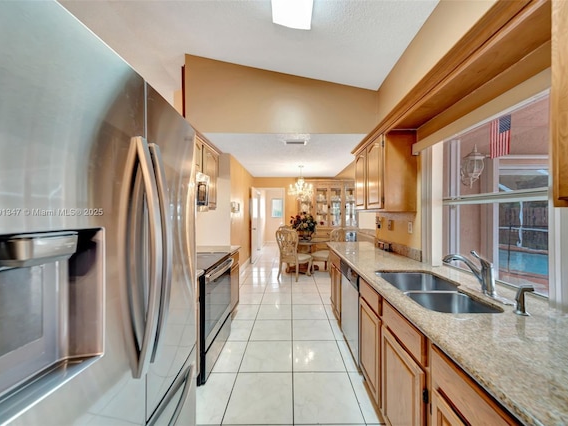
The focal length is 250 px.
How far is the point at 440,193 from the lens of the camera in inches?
80.9

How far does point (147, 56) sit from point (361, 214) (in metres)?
4.28

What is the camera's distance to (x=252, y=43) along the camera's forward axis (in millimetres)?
2587

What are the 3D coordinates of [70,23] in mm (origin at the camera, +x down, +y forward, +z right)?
(-432, 588, -486)

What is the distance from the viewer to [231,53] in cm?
287

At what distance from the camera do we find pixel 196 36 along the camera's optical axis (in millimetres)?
2637

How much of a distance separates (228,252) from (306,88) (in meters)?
2.24

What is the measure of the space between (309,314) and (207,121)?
2.80 meters

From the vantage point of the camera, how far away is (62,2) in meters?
2.22

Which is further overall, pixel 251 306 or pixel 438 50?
pixel 251 306

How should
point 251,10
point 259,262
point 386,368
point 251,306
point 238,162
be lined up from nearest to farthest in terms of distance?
point 386,368
point 251,10
point 251,306
point 238,162
point 259,262

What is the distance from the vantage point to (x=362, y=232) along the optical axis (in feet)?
14.9

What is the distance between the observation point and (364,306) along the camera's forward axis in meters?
1.80

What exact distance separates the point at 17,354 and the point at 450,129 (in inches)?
87.0

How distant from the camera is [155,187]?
2.56ft

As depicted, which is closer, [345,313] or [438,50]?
[438,50]

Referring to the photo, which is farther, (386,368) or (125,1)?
(125,1)

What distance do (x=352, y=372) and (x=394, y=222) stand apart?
1562 mm

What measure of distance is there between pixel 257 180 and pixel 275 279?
11.7 feet

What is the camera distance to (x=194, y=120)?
124 inches

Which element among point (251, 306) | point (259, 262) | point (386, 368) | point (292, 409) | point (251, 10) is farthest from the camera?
point (259, 262)

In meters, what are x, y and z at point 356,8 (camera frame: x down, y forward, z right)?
(-1.57, 1.88, 0.56)

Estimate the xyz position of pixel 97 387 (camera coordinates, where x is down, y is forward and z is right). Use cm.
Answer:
(45, 66, -48)
